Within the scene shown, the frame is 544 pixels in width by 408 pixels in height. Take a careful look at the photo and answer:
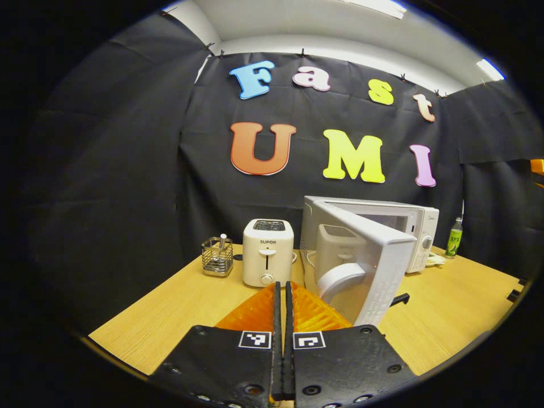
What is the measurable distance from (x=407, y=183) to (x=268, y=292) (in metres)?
0.969

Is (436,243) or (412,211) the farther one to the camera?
(436,243)

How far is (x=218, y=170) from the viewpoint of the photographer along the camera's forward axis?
760 mm

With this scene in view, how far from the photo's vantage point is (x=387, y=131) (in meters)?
0.766

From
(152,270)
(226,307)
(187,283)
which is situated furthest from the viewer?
(152,270)

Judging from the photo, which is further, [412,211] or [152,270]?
[152,270]

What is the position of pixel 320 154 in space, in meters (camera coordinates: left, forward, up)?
(-0.220, 0.787, 0.259)

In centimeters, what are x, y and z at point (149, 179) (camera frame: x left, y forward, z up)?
(48.7, 59.6, 10.9)

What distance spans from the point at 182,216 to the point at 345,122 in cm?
94.3

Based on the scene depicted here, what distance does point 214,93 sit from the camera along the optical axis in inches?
29.40

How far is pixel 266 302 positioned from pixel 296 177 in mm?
716

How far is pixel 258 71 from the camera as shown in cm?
75.8

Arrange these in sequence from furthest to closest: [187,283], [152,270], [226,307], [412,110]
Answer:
[412,110] → [152,270] → [187,283] → [226,307]

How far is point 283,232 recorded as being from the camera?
0.403 m

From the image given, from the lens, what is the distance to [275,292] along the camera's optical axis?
12.2 centimetres

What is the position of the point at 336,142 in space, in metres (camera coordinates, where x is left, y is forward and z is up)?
(-0.307, 0.788, 0.340)

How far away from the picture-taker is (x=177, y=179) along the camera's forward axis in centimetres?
73.0

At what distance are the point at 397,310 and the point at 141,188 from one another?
2.898 feet

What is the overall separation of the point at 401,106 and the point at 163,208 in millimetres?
1431

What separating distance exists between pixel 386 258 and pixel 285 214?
68.4 cm

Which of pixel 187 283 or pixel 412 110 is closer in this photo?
pixel 187 283

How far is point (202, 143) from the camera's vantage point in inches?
29.37

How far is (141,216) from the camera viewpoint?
569 mm
